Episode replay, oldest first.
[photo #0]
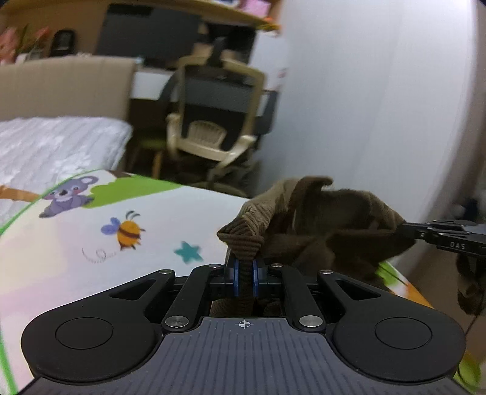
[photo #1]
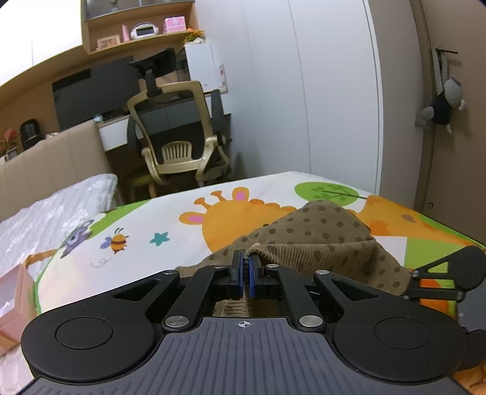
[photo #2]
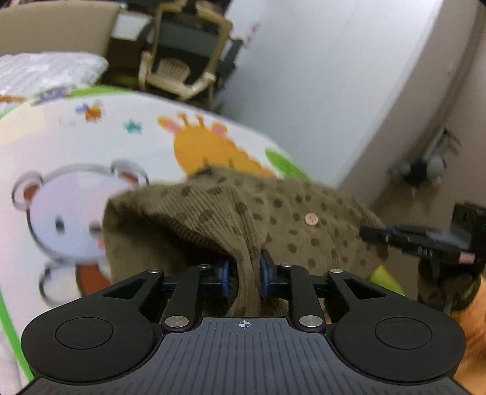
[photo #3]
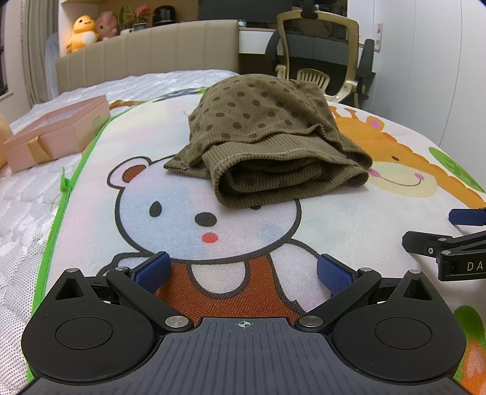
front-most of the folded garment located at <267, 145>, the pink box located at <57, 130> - The folded garment.
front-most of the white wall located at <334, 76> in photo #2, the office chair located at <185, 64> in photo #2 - The white wall.
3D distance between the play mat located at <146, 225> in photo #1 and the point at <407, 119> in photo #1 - 106.6 centimetres.
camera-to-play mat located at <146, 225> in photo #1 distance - 50.8 centimetres.
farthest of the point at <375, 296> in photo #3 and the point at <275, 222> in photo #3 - The point at <275, 222> in photo #3.
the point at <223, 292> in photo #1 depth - 9.6 centimetres.
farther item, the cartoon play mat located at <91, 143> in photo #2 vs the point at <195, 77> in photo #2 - The point at <195, 77> in photo #2.
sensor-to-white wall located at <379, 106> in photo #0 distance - 77.8 centimetres.
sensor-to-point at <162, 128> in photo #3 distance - 34.8 centimetres.
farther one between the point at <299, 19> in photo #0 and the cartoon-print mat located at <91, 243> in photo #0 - The point at <299, 19> in photo #0.
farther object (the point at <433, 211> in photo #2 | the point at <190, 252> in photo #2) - The point at <433, 211> in photo #2.
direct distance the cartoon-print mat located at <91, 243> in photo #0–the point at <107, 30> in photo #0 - 157.1 centimetres.
